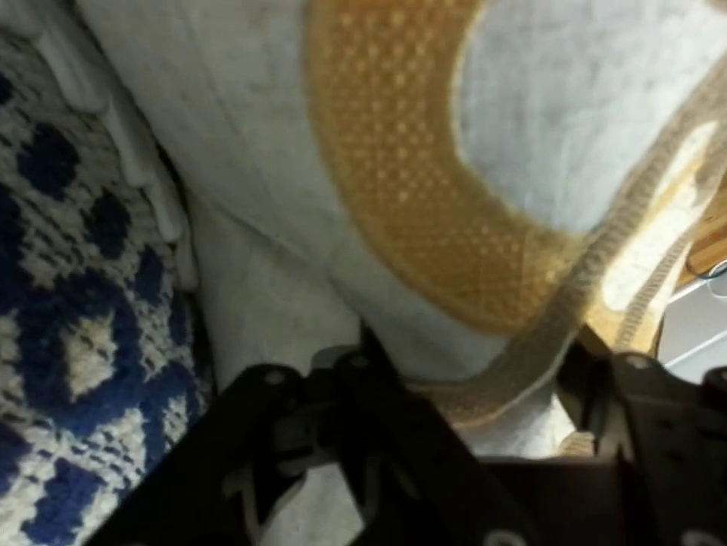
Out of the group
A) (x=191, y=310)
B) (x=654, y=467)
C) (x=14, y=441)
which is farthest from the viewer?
(x=191, y=310)

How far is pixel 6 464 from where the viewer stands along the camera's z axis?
108 mm

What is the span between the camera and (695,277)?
1.636 meters

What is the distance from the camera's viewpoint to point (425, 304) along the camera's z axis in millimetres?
115

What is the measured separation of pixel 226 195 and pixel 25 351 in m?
0.051

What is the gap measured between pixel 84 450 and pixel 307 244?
0.231ft

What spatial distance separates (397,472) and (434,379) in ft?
0.148

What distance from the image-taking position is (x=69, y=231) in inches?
4.88

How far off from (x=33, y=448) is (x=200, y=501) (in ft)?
0.171

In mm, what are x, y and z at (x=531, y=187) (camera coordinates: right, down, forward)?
(31, -16, 101)

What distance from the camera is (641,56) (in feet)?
0.302

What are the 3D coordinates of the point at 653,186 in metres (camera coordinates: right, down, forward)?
(0.058, -0.017, 0.112)

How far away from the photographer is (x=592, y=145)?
3.90 inches

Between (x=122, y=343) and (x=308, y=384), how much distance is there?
50 millimetres

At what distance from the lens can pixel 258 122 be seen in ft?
0.315

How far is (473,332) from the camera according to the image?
0.391 feet

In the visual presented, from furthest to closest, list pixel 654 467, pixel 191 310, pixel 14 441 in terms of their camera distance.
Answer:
pixel 191 310, pixel 14 441, pixel 654 467

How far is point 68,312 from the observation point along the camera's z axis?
12.3 centimetres

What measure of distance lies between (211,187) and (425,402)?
63 millimetres

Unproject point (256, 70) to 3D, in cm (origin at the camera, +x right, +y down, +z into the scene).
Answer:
(-1.7, -3.3, 9.0)

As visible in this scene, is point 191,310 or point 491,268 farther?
point 191,310

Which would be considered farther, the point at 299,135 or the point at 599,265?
the point at 599,265

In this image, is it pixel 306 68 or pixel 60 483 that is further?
pixel 60 483
